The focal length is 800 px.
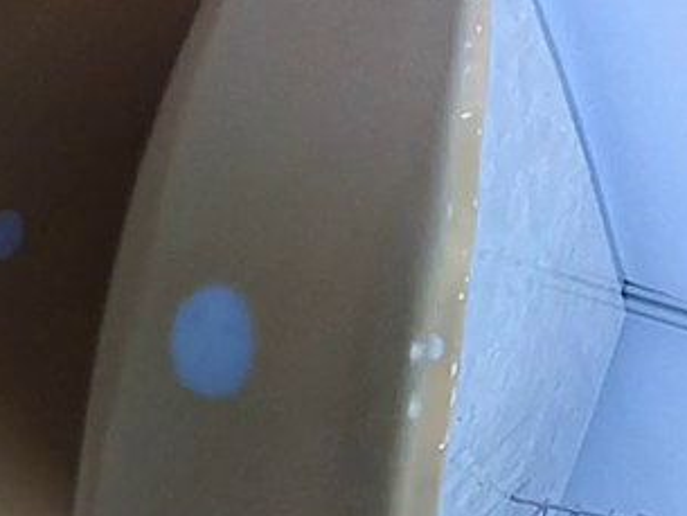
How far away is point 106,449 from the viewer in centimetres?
6.2

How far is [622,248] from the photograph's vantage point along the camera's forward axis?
830 millimetres

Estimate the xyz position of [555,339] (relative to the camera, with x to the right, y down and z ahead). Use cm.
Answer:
(15.9, 5.8, 57.9)

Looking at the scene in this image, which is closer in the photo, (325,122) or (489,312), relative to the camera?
(325,122)

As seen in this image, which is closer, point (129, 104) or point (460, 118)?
point (460, 118)

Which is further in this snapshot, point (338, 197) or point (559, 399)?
point (559, 399)

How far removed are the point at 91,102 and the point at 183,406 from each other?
69mm

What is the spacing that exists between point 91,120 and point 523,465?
55.8cm

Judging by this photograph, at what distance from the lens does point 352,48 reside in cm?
6.6

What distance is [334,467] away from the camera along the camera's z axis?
0.191ft

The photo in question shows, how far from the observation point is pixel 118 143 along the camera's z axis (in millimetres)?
120

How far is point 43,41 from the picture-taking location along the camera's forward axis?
102mm

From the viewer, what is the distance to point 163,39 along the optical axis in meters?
0.119

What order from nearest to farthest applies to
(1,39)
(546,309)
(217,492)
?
(217,492) → (1,39) → (546,309)

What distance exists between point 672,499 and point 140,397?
968 millimetres

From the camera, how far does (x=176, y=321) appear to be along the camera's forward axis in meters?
0.062

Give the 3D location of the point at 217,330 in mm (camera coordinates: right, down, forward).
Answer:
(-10, 6, 61)

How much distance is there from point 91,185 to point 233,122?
6.1 centimetres

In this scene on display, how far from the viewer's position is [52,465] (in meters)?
0.125

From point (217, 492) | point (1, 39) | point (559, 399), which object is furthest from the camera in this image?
point (559, 399)

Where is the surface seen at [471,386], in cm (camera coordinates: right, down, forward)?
(7.0, 6.7, 42.1)

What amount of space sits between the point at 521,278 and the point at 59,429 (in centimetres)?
36.2

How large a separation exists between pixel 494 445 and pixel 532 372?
0.062m
